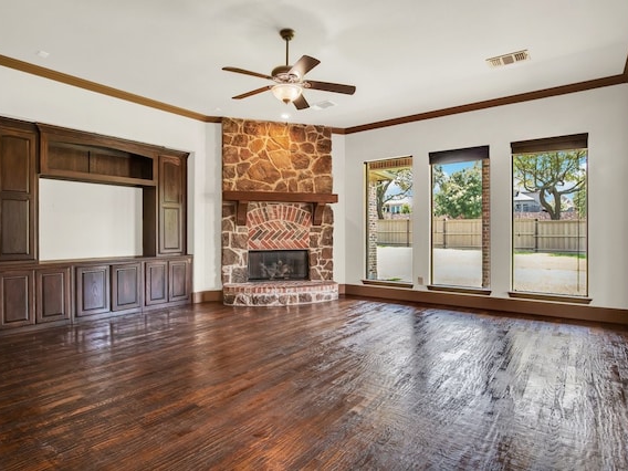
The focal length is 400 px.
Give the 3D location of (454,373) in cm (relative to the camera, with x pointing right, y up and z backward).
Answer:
(116, -114, -336)

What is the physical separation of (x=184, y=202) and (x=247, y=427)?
15.7ft

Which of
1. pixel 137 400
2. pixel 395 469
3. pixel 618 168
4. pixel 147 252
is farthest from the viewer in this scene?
pixel 147 252

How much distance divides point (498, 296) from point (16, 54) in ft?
22.3

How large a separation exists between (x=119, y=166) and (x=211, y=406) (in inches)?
182

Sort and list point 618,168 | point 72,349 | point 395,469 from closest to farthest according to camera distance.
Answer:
point 395,469 → point 72,349 → point 618,168

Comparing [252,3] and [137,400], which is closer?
[137,400]

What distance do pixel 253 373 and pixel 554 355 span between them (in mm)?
2822

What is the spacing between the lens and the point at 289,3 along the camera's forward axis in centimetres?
338

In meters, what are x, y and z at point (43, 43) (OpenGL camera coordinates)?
(-2.75, 1.95, -4.03)

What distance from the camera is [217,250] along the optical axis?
22.1 feet

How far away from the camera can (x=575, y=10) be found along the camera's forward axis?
3.54 metres

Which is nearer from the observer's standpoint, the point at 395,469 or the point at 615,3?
the point at 395,469

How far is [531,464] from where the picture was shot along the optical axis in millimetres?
2041

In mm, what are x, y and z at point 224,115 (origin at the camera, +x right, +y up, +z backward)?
(-1467, 1974, -6594)

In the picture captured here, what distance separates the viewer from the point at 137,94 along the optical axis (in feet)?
18.3

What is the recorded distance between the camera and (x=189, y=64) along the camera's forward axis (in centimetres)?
460

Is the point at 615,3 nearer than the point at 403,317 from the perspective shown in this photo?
Yes

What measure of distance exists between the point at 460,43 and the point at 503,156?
2366 mm

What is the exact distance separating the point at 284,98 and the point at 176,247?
3367mm

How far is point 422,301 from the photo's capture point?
6.64 metres

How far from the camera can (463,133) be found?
627cm

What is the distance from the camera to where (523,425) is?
8.10 ft
